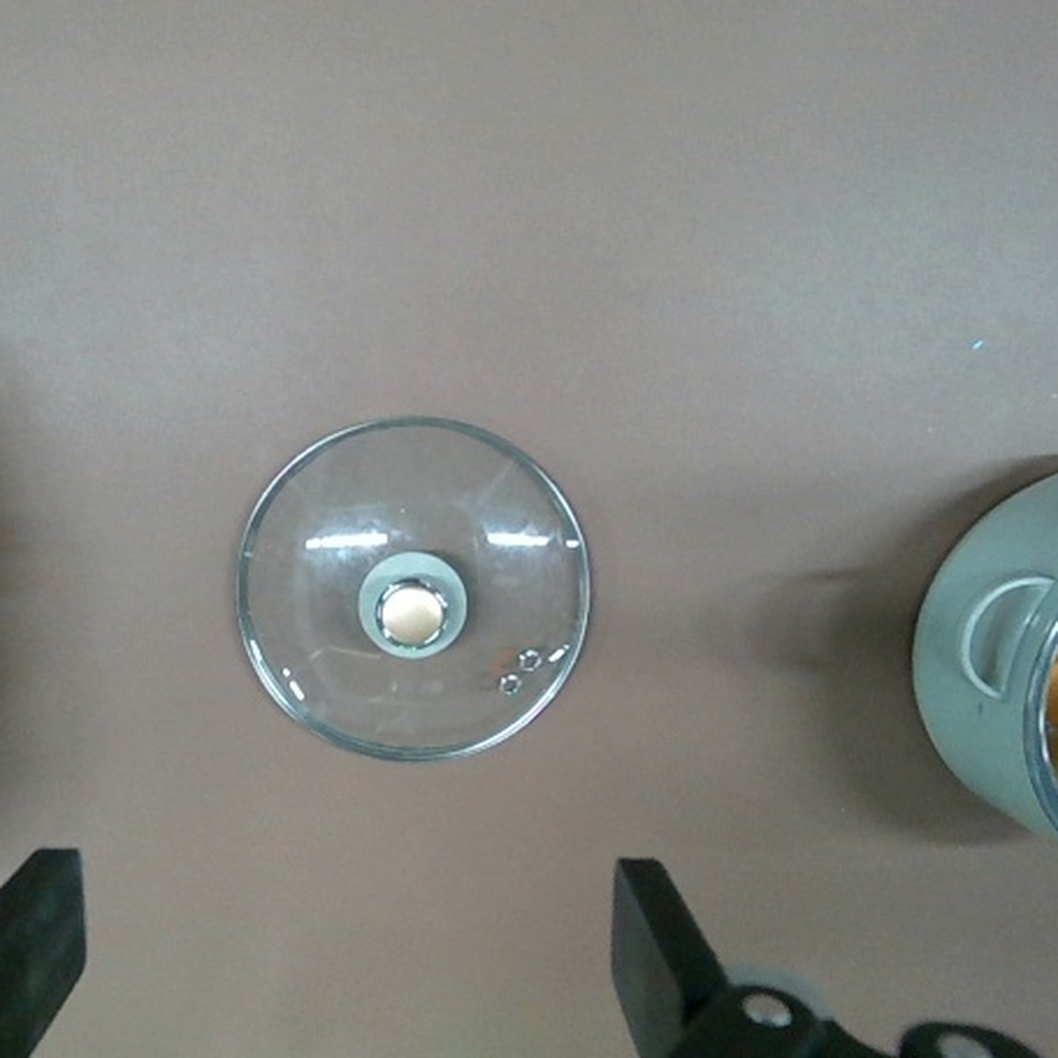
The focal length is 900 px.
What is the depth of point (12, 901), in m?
0.130
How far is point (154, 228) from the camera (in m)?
0.576
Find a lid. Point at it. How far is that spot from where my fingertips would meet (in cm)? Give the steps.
Where the fingertips would meet: pixel (349, 906), depth ~ 16.4 cm
Lid: pixel (411, 558), depth ~ 58.2 cm
Forward = object depth - fingertip depth = 58.2 - 16.4 = 41.8 cm
Right of the fingertips ~ 1.4 cm
Down from the fingertips ~ -6.8 cm
Distance = sqrt(forward**2 + right**2 + down**2) = sqrt(41.8**2 + 1.4**2 + (-6.8)**2) = 42.4 cm
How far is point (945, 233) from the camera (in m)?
0.564
